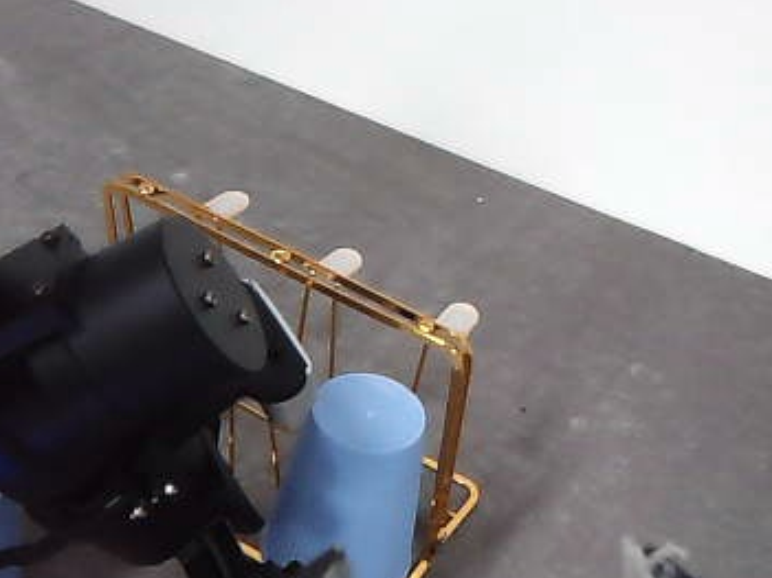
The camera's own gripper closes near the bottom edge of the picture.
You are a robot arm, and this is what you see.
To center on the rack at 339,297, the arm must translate left.
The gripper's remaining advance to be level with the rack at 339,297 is 36.3 cm.
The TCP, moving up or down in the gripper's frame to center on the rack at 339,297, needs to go 6.8 cm down.
